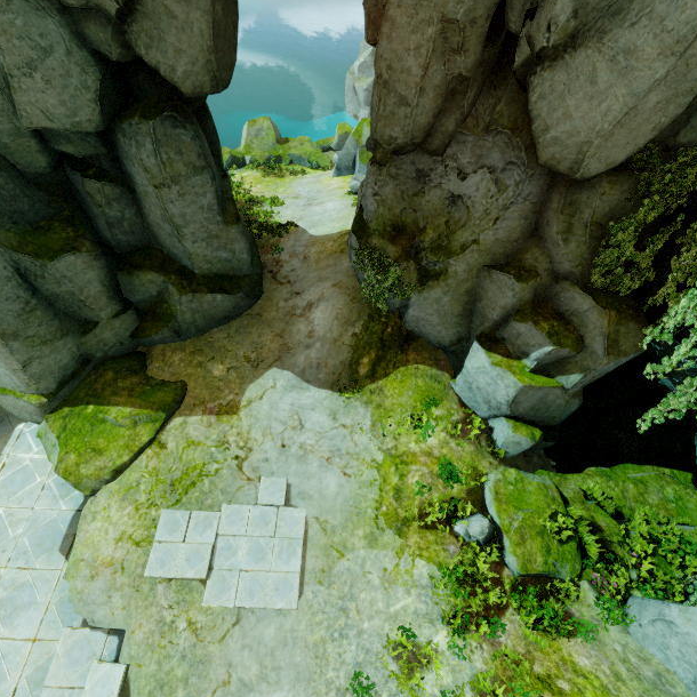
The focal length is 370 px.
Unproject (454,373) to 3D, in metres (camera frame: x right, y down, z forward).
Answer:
(3.38, 0.78, 11.79)

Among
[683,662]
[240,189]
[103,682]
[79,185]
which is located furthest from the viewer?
[240,189]

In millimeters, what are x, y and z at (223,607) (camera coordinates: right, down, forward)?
(-3195, 6584, 9380)

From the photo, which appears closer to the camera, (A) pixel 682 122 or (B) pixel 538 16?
(B) pixel 538 16

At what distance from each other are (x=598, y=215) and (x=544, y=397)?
4.80m

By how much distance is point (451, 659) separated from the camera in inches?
348

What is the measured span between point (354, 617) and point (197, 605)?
4026 millimetres

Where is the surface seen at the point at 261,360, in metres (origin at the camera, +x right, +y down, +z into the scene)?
(-3.20, 0.43, 13.30)

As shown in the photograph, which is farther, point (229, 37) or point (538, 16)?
point (229, 37)

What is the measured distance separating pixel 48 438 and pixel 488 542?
1339 centimetres

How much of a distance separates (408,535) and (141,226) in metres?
12.7

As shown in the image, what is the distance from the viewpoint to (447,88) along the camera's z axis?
7.83 m

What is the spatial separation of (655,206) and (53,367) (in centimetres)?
1704

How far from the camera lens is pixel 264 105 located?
210ft

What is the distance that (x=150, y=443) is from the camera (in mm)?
11390

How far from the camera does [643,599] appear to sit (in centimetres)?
902

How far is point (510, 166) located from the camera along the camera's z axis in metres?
8.69

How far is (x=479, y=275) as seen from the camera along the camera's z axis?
10182mm

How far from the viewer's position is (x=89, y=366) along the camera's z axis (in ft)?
40.7

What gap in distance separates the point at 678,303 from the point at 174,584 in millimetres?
13795

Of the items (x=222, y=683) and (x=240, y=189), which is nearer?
(x=222, y=683)

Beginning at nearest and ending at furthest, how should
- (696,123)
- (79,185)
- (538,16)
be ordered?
(538,16), (696,123), (79,185)

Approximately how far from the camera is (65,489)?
1104 centimetres
